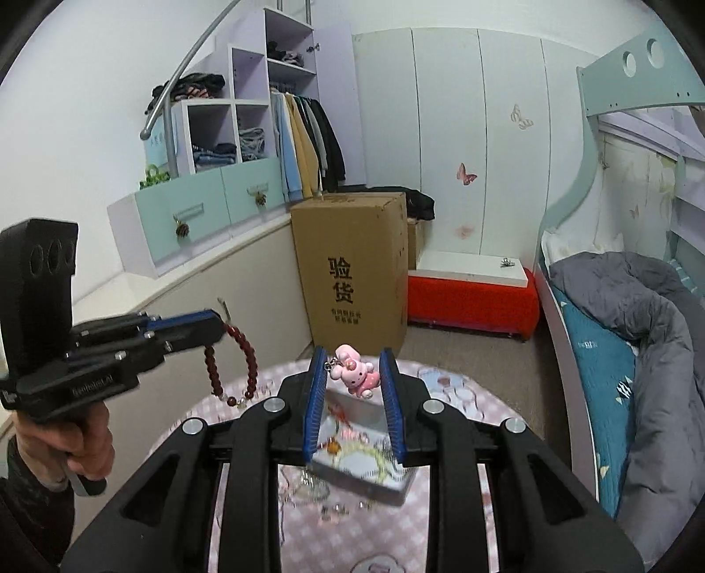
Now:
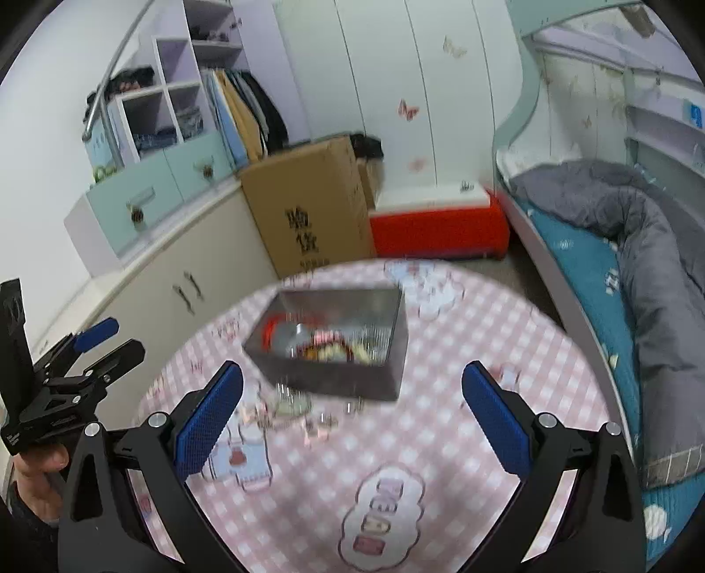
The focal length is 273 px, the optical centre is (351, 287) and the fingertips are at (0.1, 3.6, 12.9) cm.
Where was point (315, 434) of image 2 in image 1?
[328, 518]
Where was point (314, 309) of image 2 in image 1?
[343, 405]
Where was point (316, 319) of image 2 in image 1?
[344, 414]
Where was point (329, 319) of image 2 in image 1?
[357, 417]
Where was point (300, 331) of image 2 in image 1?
[329, 422]
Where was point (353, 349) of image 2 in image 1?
[376, 453]
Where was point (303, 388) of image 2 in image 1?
[324, 478]
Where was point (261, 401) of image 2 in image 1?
[283, 477]
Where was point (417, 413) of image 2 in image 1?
[416, 519]
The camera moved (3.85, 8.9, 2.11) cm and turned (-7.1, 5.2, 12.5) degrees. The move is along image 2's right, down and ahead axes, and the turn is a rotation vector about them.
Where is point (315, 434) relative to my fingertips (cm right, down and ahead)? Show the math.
In image 1: (328, 518)
Lens distortion: too large to triangulate
Depth by eye ~ 22.3 cm
Right of the camera ~ -3.4 cm
Down from the camera ~ 13.5 cm
From the fingertips = (right, down, depth) - fingertips = (-3.4, 13.5, 22.3) - (0.1, 3.6, 12.9) = (-3.5, 9.9, 9.4) cm
Between the fingers? no
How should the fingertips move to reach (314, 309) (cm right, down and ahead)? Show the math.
In image 1: (343, 405)
Lens distortion: too large to triangulate
Depth by eye ~ 31.2 cm
Right of the camera = (x - centre x) * depth / focal length = (314 - 351) * 31.2 / 273 = -4.2 cm
Down from the camera = (y - centre y) * depth / focal length = (309 - 287) * 31.2 / 273 = 2.5 cm
From the fingertips = (right, down, depth) - fingertips = (-4.2, 2.5, 31.2) - (0.1, 3.6, 12.9) = (-4.3, -1.1, 18.3) cm
Between the fingers? no
